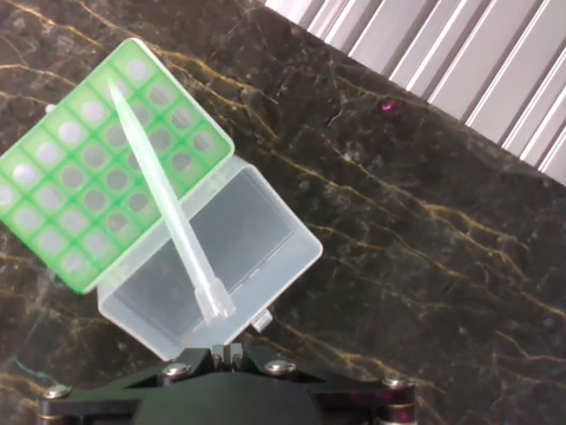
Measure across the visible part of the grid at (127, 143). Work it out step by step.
Real size ≈ 12.4 cm
Edges: (24, 243), (184, 90)
Size in pixels = sqrt((184 - 24)^2 + (243 - 90)^2) = 221 px
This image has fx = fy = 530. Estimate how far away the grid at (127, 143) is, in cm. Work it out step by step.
Depth = focal length * real size / size in pixels = 530 * 12.4 / 221 = 29.7 cm
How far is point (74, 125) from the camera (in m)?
0.296
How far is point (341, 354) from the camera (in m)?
0.463
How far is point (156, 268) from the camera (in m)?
0.437
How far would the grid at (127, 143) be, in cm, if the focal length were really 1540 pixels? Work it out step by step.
Depth = focal length * real size / size in pixels = 1540 * 12.4 / 221 = 86.4 cm
